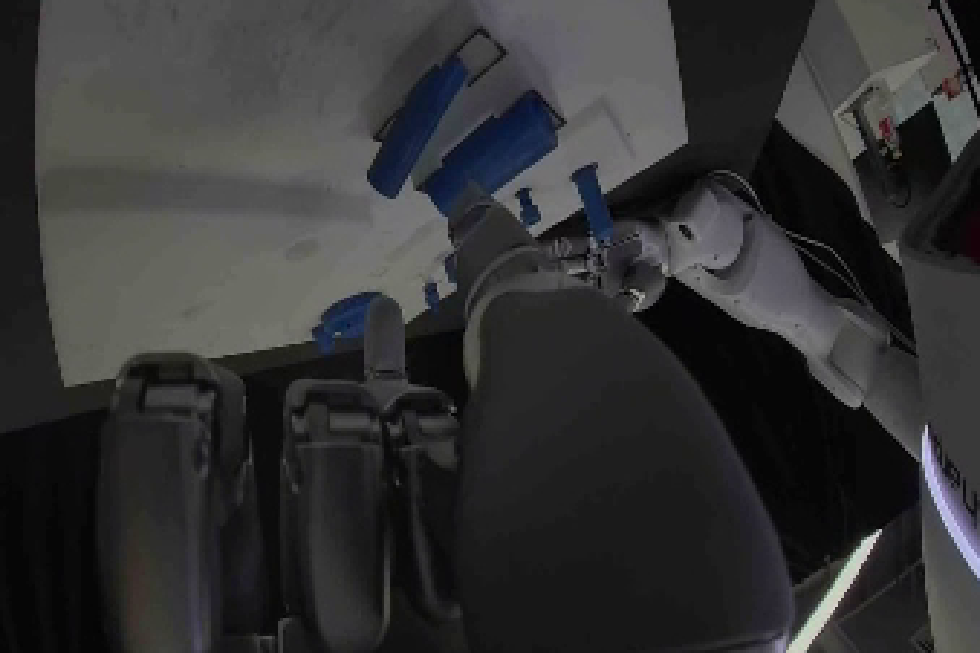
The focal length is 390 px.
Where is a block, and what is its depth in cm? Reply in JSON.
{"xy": [495, 157], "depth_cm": 15.0}
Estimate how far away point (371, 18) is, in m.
0.102
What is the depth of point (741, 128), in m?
0.310
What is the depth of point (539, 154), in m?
0.155
